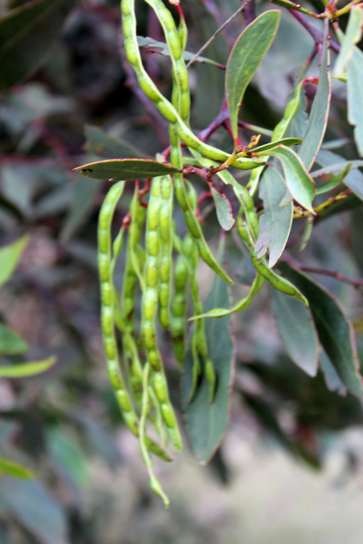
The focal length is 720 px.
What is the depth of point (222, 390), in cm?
24.9
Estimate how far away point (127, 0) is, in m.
0.205
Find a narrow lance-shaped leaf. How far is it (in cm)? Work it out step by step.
Position in the image: (223, 363)
Endpoints: (202, 461), (221, 279)
Size in pixels = sqrt((221 - 202)^2 + (461 - 279)^2) = 183 px
Real size: about 6.4 cm
Depth = focal length * real size / size in pixels = 720 * 6.4 / 183 = 25.2 cm
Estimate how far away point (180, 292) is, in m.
0.244
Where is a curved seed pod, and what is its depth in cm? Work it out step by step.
Position in the image: (110, 316)
Endpoints: (112, 185), (152, 451)
Size in pixels = sqrt((152 - 112)^2 + (451 - 185)^2) = 269 px
Real size: about 8.8 cm
Depth = focal length * real size / size in pixels = 720 * 8.8 / 269 = 23.6 cm
